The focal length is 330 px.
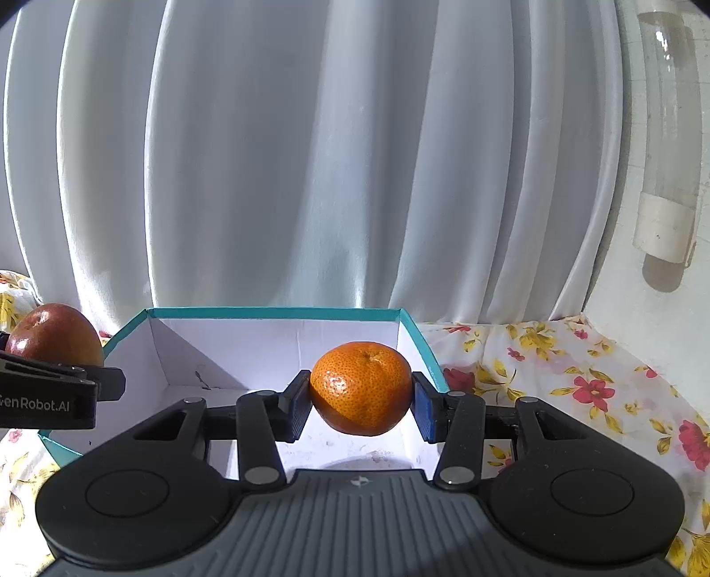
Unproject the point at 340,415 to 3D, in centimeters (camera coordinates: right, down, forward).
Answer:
(-0.7, 4.3, 11.8)

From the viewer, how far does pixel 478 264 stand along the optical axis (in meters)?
0.461

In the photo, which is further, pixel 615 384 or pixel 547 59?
pixel 615 384

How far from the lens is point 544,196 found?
0.419 meters

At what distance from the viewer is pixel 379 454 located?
0.946 ft

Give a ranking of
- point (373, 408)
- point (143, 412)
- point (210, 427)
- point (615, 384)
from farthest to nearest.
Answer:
1. point (615, 384)
2. point (143, 412)
3. point (373, 408)
4. point (210, 427)

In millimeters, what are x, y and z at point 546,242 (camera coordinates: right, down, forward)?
(302, -91, 467)

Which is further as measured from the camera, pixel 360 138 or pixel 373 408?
pixel 360 138

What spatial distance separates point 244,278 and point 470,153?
344mm

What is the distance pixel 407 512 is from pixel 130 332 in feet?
1.118

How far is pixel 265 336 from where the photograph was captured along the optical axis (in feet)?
1.100

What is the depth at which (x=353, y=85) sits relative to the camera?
13.16 inches

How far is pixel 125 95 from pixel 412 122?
37.9 centimetres

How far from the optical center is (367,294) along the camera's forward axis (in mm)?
467

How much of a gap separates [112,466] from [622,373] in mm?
568

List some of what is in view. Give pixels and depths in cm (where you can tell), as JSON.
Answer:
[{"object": "apple", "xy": [53, 334]}, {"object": "cloth", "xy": [554, 377], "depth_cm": 38.7}, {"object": "curtain", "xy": [310, 155], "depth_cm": 37.8}, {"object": "box", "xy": [284, 350], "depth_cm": 34.4}, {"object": "orange", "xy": [362, 389], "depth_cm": 11.7}]

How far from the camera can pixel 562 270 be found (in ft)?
1.636

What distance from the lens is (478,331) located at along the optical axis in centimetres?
49.6
